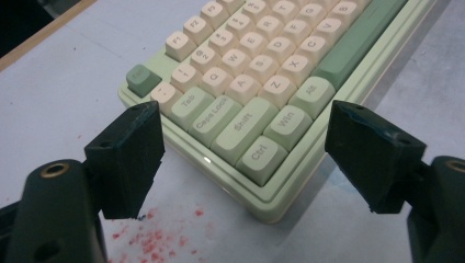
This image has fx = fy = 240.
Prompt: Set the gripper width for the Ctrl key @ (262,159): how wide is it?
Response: Approx. 0.7 in.

